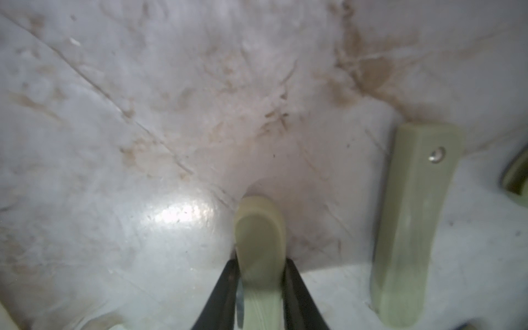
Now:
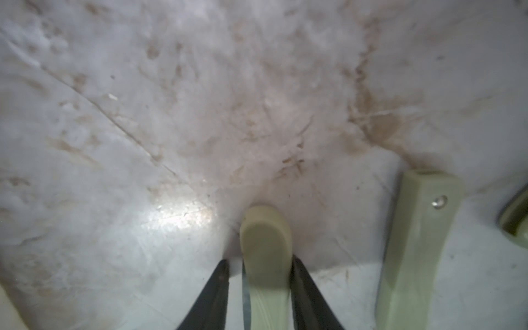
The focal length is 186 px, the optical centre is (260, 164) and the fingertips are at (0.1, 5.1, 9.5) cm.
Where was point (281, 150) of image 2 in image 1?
[263, 103]
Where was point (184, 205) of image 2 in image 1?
[161, 168]
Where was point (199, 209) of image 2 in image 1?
[178, 172]
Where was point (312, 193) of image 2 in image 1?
[299, 152]
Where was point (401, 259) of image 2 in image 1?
[396, 226]
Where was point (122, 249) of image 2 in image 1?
[98, 219]
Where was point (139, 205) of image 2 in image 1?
[112, 169]
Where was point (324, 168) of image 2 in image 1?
[310, 123]
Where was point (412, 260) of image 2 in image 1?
[408, 225]
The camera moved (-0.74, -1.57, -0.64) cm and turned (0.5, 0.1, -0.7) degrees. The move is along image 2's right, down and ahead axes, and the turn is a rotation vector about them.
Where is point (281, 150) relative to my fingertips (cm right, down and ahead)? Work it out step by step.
In image 1: (263, 103)
Lens distortion: small
With the camera's turn undone = (263, 103) rotated by (-0.5, -0.1, 0.7) degrees = (263, 105)
Disparity in y = 105 − 150 = -45 px
Pixels from centre = 105 − 164 = -59 px
Depth = (focal length × move down − pixels from centre × move ahead) / disparity = (186 × (-1.57) − (-59) × (-0.64)) / (-45) = (-292.02 − 37.76) / (-45) = -329.78 / (-45) = 7.3 cm
Right of the camera = (x − centre x) × depth / focal length = (281 − 260) × 7.3 / 186 = 0.8 cm
Down from the camera = (y − centre y) × depth / focal length = (150 − 164) × 7.3 / 186 = -0.5 cm
Offset = (right, down, depth) − fingertips = (0.8, -0.5, 7.3) − (0.1, 5.1, 9.5) = (0.7, -5.6, -2.2) cm
Between the fingers? no
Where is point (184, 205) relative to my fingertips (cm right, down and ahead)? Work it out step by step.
In image 1: (161, 168)
Lens distortion: small, but non-square pixels can throw off triangulation
Depth ≈ 8.5 cm
Right of the camera = (x − centre x) × depth / focal length = (184 − 260) × 8.5 / 186 = -3.5 cm
Down from the camera = (y − centre y) × depth / focal length = (205 − 164) × 8.5 / 186 = 1.9 cm
Offset = (right, down, depth) − fingertips = (-3.5, 1.9, 8.5) − (0.1, 5.1, 9.5) = (-3.6, -3.2, -1.0) cm
Between the fingers? no
